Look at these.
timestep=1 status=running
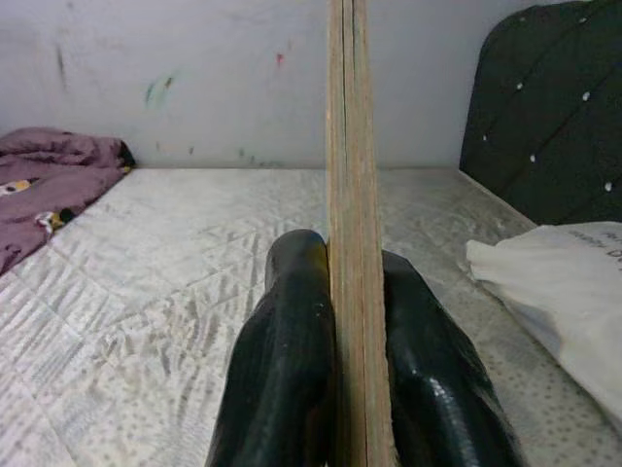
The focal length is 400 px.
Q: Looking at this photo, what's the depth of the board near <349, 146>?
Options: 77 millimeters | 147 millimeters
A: 77 millimeters
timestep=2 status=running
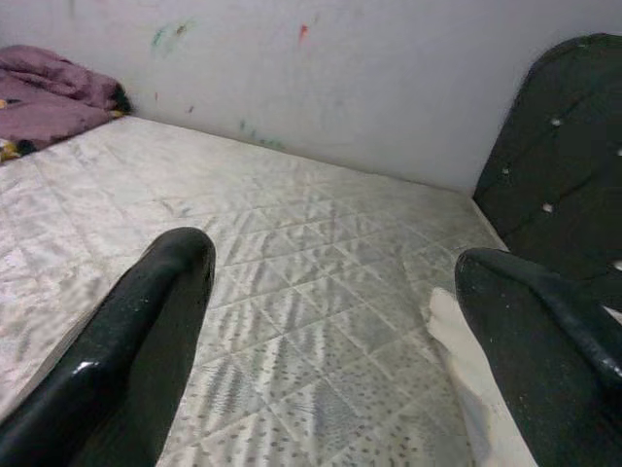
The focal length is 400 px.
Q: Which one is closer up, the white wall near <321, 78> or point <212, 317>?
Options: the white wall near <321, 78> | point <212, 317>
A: point <212, 317>
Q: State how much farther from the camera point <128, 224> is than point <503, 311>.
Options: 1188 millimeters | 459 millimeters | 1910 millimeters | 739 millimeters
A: 739 millimeters
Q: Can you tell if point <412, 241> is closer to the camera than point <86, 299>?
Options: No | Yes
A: No
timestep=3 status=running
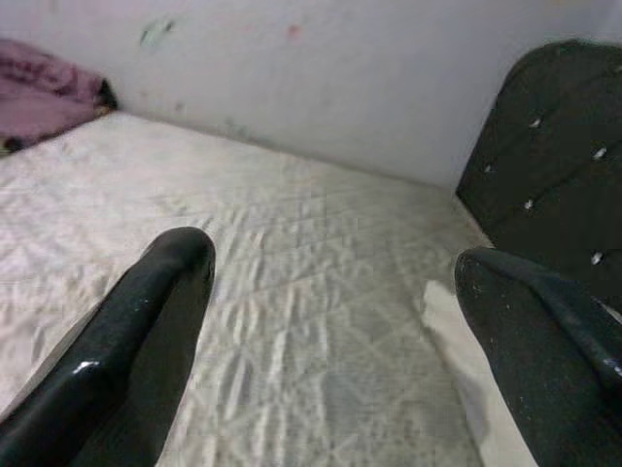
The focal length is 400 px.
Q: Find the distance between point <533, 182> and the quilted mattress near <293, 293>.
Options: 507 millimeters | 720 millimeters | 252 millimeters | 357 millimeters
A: 720 millimeters
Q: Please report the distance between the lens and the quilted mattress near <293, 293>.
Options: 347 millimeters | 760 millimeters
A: 760 millimeters
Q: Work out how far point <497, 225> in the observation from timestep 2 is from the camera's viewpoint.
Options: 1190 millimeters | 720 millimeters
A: 1190 millimeters
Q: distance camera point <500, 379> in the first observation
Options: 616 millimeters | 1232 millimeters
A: 616 millimeters
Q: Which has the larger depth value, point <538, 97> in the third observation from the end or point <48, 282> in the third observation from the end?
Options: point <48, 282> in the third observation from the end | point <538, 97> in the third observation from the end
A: point <538, 97> in the third observation from the end
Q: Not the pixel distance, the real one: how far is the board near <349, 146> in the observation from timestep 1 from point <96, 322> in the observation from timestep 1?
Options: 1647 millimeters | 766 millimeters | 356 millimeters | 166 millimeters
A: 766 millimeters
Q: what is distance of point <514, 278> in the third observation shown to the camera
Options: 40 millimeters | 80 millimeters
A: 80 millimeters
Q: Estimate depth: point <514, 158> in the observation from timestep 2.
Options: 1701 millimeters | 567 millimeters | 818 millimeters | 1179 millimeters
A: 1179 millimeters
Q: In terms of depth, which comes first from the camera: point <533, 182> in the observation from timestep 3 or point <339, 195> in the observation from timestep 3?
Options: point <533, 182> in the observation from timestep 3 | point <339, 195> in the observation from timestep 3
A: point <533, 182> in the observation from timestep 3
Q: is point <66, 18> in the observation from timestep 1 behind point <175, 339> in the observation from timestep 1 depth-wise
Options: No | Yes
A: Yes
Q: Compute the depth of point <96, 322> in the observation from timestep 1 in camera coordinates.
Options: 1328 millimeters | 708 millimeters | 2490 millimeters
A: 708 millimeters
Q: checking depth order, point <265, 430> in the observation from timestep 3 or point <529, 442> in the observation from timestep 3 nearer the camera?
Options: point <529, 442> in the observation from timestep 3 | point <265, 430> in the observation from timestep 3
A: point <529, 442> in the observation from timestep 3
